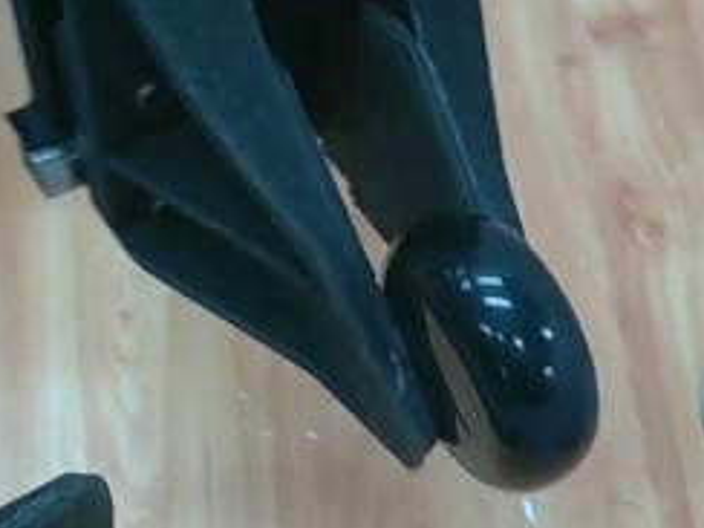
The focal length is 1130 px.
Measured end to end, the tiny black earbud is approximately 5 centimetres.
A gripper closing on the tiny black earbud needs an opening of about 3 centimetres.
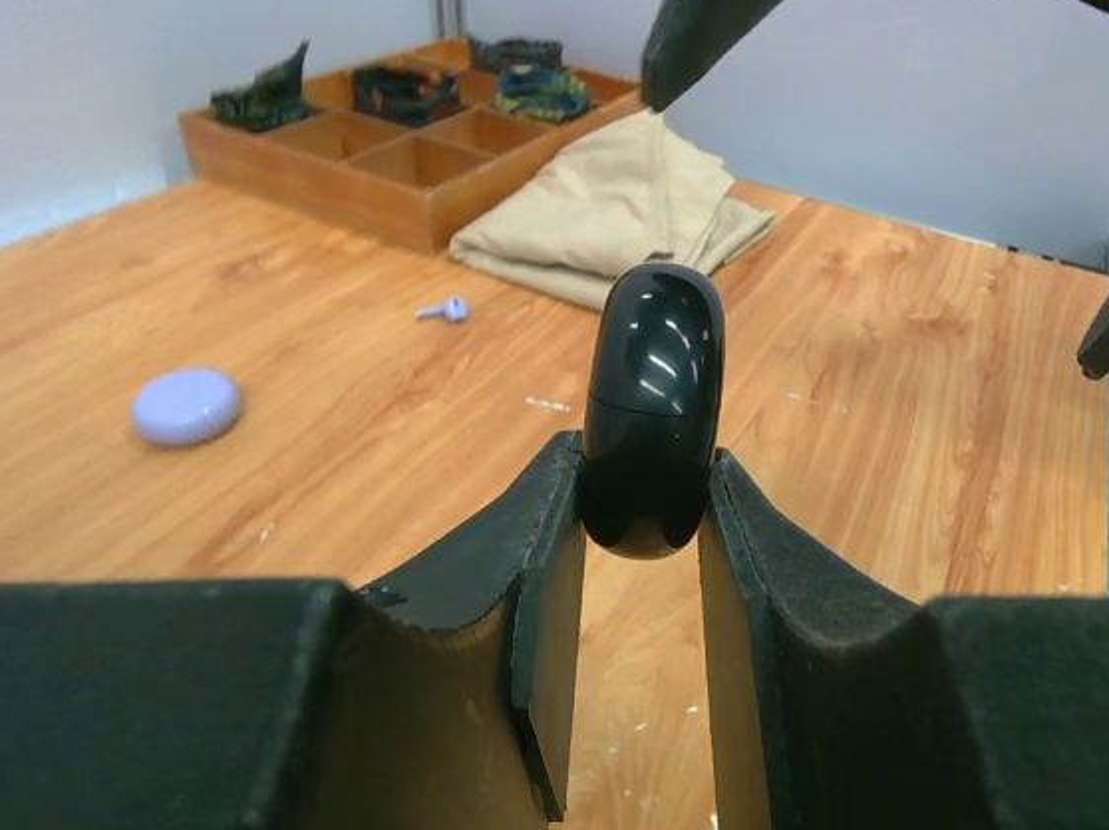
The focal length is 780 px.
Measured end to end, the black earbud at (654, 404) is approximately 5 centimetres.
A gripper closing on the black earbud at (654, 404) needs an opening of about 2 centimetres.
